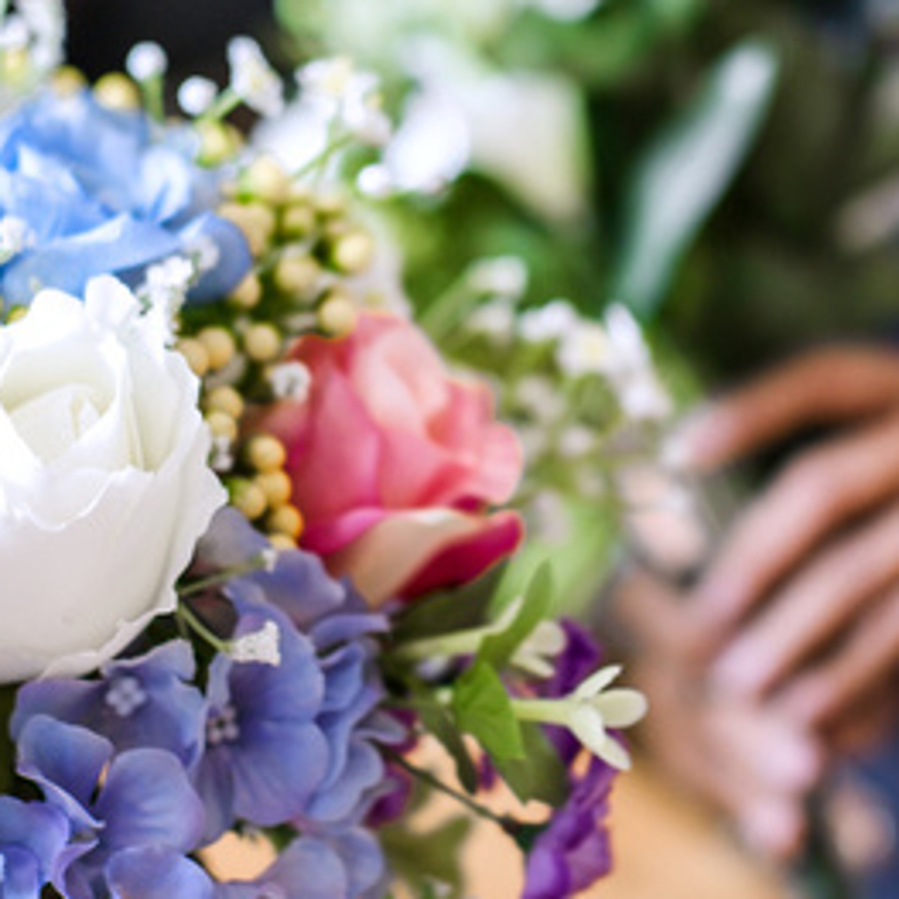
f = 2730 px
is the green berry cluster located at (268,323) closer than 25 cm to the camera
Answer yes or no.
no
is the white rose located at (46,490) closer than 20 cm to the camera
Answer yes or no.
no
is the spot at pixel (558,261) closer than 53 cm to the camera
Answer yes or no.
no
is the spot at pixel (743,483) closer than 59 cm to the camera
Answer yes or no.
no
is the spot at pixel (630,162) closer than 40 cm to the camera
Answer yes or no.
no
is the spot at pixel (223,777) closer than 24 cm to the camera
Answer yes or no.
no
